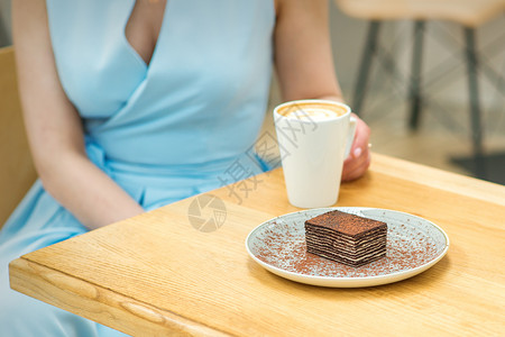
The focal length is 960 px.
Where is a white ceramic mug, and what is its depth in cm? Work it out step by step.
Pixel: (313, 148)
Opposite edges: (312, 207), (315, 100)
Apparent size = sqrt((315 - 312)^2 + (207 - 100)^2) = 107 px
Physical size: about 12.4 cm
Distance = focal length * physical size / apparent size = 960 * 12.4 / 107 = 111.3 cm
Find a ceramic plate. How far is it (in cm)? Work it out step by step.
Pixel: (324, 272)
Opposite edges: (248, 252), (448, 247)
Apparent size = sqrt((448 - 248)^2 + (252 - 247)^2) = 200 px
Physical size: about 20.5 cm
Distance = focal length * physical size / apparent size = 960 * 20.5 / 200 = 98.4 cm
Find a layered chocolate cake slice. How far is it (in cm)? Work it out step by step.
Pixel: (346, 238)
Opposite edges: (305, 231), (385, 244)
Apparent size = sqrt((385 - 305)^2 + (244 - 231)^2) = 81 px
Physical size: about 8.1 cm
Distance = focal length * physical size / apparent size = 960 * 8.1 / 81 = 96.0 cm
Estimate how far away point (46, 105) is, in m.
1.348
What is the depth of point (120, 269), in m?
0.978
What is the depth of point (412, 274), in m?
0.926
